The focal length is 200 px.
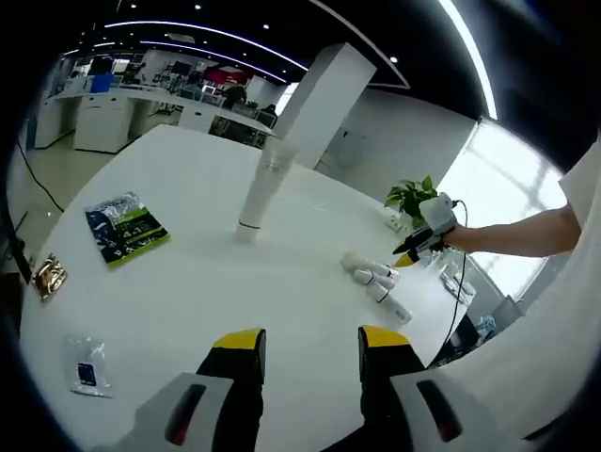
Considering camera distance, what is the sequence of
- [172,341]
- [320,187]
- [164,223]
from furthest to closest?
1. [320,187]
2. [164,223]
3. [172,341]

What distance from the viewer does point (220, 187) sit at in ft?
1.560

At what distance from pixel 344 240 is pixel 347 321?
11.85 inches

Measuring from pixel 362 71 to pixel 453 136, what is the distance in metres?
1.612

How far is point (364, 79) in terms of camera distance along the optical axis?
230.2 centimetres

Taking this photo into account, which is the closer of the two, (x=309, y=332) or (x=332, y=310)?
(x=309, y=332)

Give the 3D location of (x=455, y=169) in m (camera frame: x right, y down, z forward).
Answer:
(1.996, -0.771, 1.927)

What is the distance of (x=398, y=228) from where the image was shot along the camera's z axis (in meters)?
1.021

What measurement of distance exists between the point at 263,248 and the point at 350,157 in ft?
11.082

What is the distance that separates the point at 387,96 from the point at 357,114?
0.722 meters

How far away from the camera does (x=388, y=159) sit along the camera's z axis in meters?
2.737

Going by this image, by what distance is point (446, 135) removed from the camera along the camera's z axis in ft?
6.547

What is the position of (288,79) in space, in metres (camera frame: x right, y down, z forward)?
(-0.428, -4.535, 4.922)

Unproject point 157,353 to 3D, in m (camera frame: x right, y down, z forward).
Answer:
(-0.147, 0.124, 0.129)

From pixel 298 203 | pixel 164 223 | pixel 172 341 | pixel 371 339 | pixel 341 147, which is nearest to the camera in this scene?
pixel 371 339

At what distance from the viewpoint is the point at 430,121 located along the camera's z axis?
219.1cm

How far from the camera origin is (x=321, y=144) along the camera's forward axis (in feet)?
9.349

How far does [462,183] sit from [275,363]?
8.981 feet

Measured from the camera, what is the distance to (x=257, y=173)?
0.298 m

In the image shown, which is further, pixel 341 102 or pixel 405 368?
pixel 341 102

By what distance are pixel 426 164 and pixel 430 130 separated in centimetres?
57.2

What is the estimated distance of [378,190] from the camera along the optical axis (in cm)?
284.4
